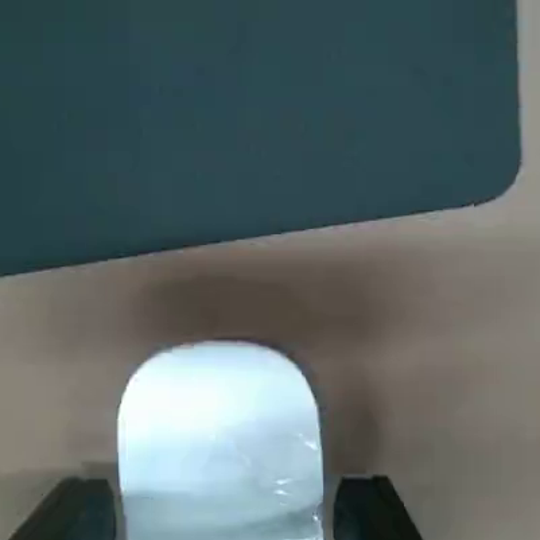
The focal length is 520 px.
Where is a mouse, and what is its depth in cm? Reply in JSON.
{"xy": [221, 471], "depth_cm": 13.9}
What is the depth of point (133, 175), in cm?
14.2
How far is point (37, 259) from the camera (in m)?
0.150
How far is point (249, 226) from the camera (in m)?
0.144
